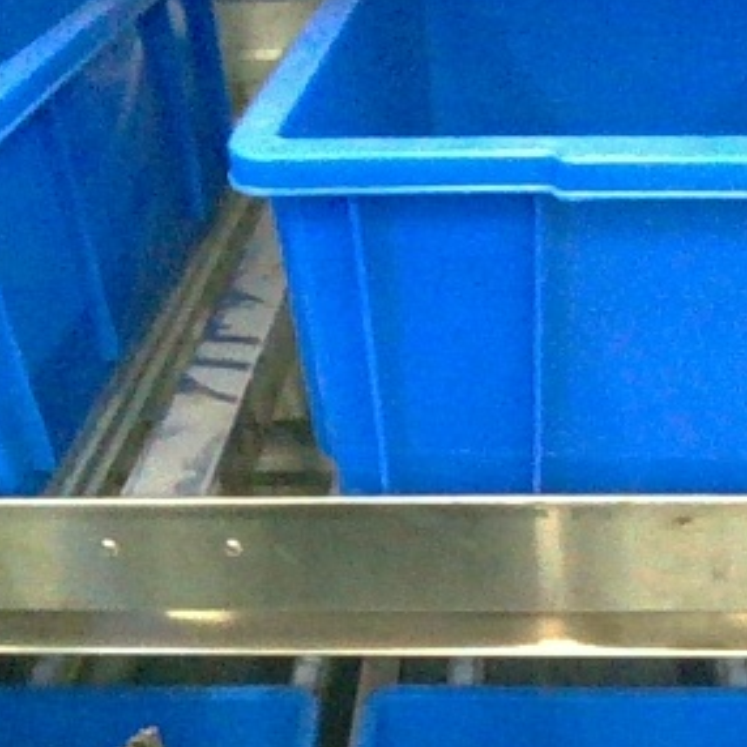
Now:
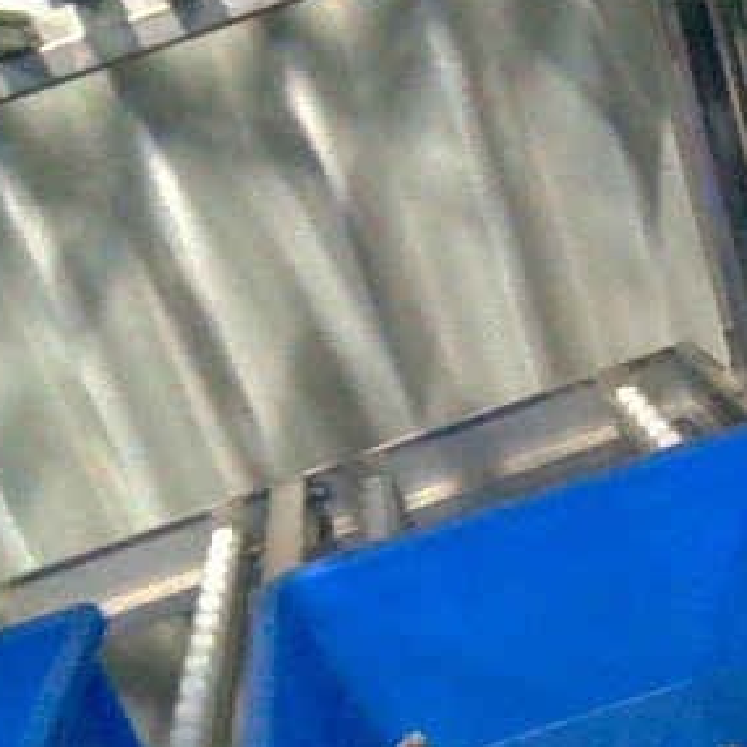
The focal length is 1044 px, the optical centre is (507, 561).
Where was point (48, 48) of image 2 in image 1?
out of view
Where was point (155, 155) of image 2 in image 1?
out of view
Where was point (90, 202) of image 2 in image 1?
out of view
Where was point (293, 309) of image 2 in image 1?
out of view
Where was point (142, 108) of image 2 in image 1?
out of view
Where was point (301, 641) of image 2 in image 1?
out of view
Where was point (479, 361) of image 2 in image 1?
out of view
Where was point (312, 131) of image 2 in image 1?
out of view
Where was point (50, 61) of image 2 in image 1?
out of view
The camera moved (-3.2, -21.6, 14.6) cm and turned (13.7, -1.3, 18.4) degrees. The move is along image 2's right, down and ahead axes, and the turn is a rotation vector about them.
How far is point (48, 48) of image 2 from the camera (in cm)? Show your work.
In image 1: out of view, so can't triangulate
Depth by eye ≈ 94.9 cm
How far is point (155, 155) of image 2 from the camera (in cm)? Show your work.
In image 1: out of view, so can't triangulate
Depth by eye ≈ 103.5 cm
